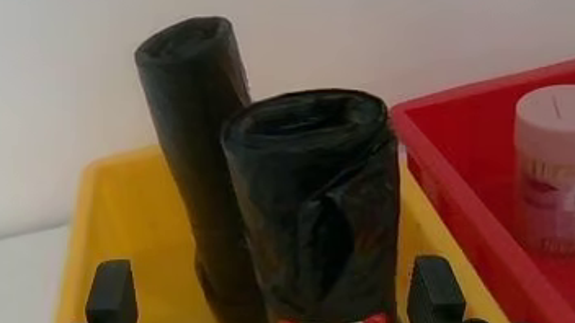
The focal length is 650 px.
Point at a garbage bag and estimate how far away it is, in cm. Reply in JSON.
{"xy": [312, 154], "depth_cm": 17.6}
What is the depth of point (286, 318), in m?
0.216
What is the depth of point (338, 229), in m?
0.185
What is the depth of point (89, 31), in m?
0.439
